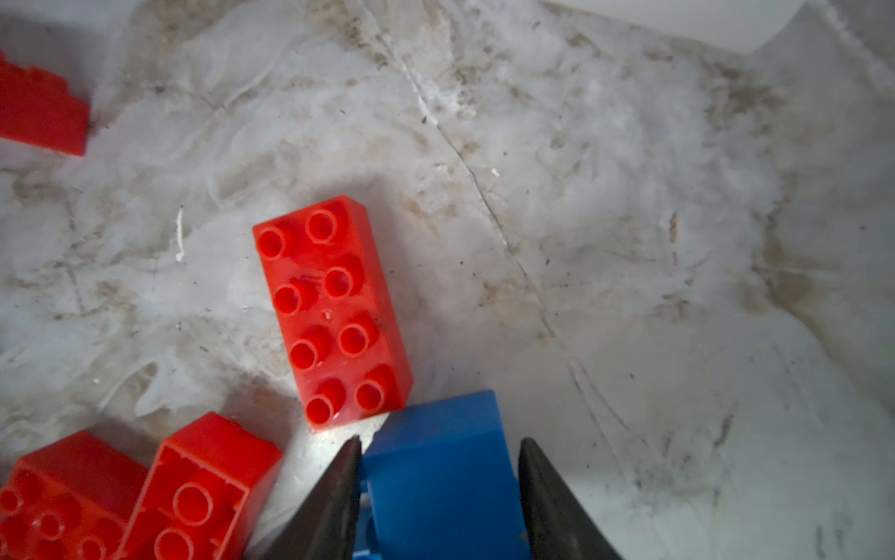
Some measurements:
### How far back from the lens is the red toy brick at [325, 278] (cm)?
Approximately 9.3 cm.

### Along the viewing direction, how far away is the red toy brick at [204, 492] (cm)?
Estimated at 10.1 cm.

